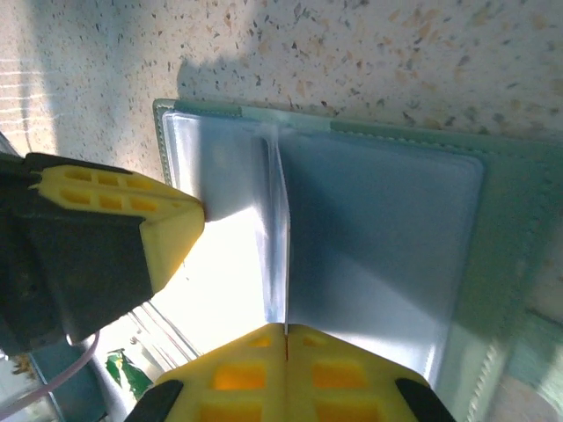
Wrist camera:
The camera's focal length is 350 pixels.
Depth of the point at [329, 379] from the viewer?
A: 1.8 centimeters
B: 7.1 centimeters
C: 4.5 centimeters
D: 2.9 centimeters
B: 7.1 centimeters
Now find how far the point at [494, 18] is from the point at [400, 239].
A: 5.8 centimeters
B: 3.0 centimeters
A: 5.8 centimeters
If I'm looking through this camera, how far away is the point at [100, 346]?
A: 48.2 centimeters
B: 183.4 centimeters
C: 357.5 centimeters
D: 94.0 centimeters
A: 48.2 centimeters
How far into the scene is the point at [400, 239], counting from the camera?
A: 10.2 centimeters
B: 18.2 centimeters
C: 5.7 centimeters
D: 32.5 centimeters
A: 10.2 centimeters
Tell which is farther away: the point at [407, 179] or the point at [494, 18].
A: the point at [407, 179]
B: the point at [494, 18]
A: the point at [407, 179]
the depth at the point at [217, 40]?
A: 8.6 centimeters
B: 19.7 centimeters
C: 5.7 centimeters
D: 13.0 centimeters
D: 13.0 centimeters
